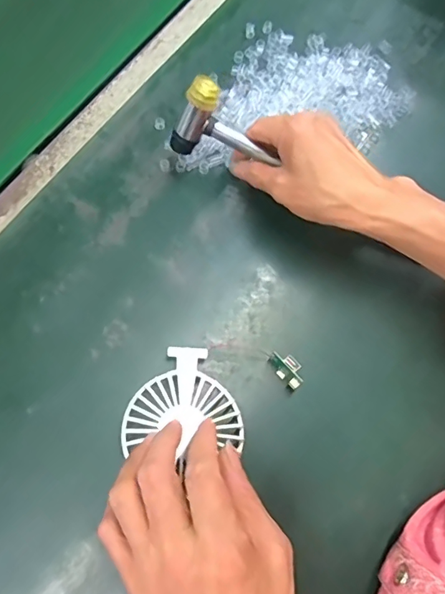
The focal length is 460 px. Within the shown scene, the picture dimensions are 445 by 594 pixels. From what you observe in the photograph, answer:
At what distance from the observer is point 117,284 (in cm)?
37.6

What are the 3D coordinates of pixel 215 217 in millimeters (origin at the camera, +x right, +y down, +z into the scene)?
(-6, -69, 402)

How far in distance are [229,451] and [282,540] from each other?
0.06m

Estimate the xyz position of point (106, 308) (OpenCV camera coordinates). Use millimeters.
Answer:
(-94, 9, 368)

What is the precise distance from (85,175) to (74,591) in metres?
0.32

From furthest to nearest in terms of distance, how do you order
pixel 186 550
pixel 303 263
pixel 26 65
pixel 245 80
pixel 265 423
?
pixel 26 65, pixel 245 80, pixel 303 263, pixel 265 423, pixel 186 550

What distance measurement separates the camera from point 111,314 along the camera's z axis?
368mm

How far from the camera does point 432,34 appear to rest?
1.595ft

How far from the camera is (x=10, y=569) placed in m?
0.30

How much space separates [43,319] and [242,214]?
7.38 inches

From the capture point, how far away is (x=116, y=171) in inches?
15.89

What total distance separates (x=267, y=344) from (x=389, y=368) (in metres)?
0.10

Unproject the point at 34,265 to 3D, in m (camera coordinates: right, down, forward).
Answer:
(-0.154, -0.026, 0.369)

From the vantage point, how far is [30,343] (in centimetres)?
35.3

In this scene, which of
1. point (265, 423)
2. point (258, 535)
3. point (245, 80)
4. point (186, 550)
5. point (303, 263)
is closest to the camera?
point (186, 550)

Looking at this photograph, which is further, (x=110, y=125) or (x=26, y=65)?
(x=26, y=65)

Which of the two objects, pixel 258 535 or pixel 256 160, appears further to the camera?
pixel 256 160

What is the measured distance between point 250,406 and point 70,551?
16.2 centimetres

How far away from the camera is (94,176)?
39.9 cm

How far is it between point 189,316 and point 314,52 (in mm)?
291

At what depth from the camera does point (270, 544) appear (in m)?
0.26

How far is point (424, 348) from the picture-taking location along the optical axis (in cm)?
38.2

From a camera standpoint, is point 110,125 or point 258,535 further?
point 110,125
